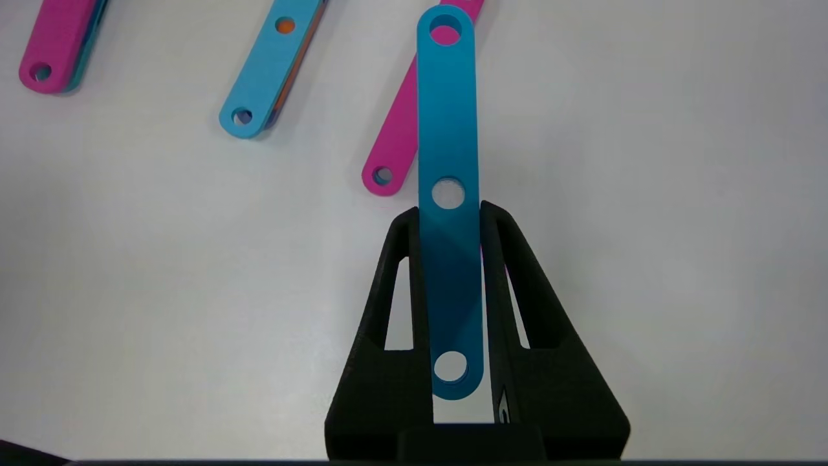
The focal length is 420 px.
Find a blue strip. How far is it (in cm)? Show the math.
Location: (447, 97)
Edge pixels: (418, 203), (480, 201)
Size in pixels = sqrt((480 - 418)^2 + (203 - 201)^2) = 62 px
Real size: about 1.9 cm
Distance = focal length * real size / size in pixels = 420 * 1.9 / 62 = 12.9 cm
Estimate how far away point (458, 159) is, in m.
0.129
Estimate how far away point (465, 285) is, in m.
0.127
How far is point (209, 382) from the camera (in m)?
0.186
